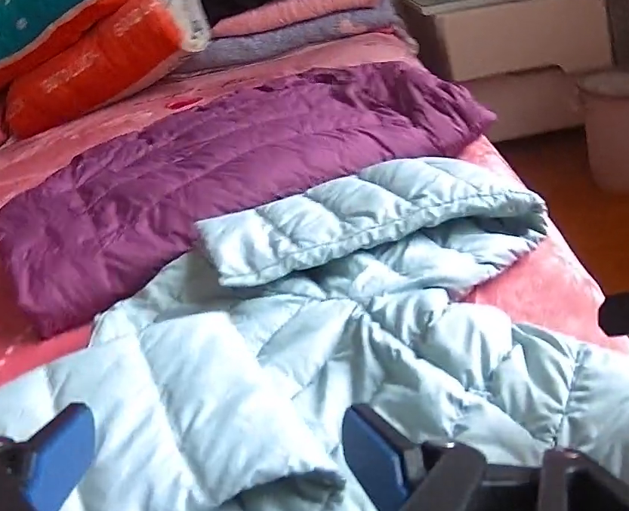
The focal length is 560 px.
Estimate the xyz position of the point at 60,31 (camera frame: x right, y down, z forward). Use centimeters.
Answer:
(-57.6, -53.7, 114.5)

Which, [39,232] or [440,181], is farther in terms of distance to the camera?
[39,232]

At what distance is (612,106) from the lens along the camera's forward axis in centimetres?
114.3

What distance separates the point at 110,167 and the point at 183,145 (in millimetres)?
83

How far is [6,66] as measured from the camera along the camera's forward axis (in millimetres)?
1210

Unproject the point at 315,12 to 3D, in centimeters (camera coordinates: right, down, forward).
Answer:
(1.8, -59.1, 128.3)

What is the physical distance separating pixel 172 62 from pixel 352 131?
850 millimetres

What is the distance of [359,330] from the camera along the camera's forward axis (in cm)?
30.7

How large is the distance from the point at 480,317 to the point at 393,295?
70 millimetres

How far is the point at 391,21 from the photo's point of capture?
1.305 metres

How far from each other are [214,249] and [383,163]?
0.565 feet

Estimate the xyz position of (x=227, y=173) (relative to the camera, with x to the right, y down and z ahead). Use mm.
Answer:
(-76, -73, 493)

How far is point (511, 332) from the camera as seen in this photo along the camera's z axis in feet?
0.891

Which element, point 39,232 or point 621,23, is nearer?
point 39,232

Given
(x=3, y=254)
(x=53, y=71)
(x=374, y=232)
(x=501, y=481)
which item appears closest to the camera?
(x=501, y=481)

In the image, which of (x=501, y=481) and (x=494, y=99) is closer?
(x=501, y=481)

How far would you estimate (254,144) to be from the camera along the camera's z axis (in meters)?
0.523

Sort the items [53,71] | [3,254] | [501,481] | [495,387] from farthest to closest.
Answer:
[53,71]
[3,254]
[495,387]
[501,481]

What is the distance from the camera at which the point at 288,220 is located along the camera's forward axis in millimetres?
406

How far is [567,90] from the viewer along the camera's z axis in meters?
1.406

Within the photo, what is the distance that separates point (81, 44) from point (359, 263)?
1143mm

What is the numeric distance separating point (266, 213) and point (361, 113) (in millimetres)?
187

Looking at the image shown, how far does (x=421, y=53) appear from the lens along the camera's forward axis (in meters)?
1.517
